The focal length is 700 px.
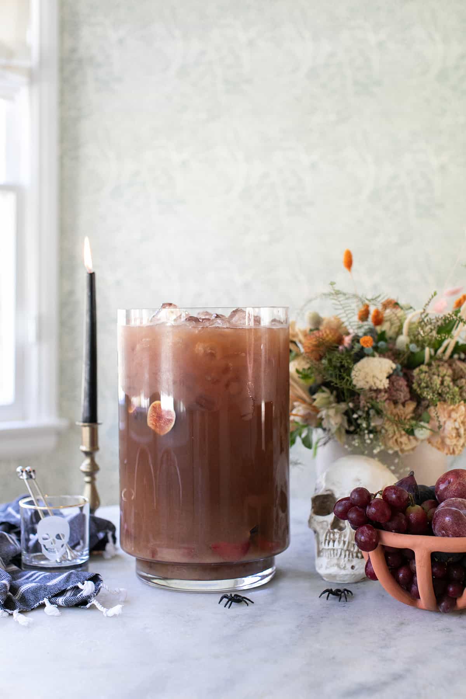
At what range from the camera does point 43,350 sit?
7.52 feet

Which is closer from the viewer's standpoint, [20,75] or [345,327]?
[345,327]

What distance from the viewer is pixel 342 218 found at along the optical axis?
7.59ft

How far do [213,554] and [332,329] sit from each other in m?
0.44

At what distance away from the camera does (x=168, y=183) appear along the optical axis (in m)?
2.34

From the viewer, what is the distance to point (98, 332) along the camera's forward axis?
91.4 inches

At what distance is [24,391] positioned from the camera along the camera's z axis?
2297mm

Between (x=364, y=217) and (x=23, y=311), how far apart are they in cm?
116

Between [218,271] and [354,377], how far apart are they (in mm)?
1380

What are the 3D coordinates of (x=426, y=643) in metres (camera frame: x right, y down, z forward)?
(0.18, 0.28, 0.67)

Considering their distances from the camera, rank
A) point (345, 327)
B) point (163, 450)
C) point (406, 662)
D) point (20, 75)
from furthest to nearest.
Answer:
point (20, 75) > point (345, 327) > point (163, 450) > point (406, 662)

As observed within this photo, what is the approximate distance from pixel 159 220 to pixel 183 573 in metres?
1.69

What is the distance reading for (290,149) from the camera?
91.3 inches

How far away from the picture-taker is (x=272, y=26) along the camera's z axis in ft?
7.55

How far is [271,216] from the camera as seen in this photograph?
92.0 inches

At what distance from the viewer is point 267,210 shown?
2.34m

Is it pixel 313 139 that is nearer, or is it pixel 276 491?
pixel 276 491

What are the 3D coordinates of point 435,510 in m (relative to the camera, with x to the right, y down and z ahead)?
(0.21, 0.17, 0.73)

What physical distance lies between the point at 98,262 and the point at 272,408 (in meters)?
1.64

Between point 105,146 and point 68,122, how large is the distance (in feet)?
0.47

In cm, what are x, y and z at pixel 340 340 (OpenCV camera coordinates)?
(17, -1, 111)

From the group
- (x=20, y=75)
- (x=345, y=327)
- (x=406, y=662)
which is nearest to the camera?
(x=406, y=662)

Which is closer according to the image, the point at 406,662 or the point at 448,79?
the point at 406,662
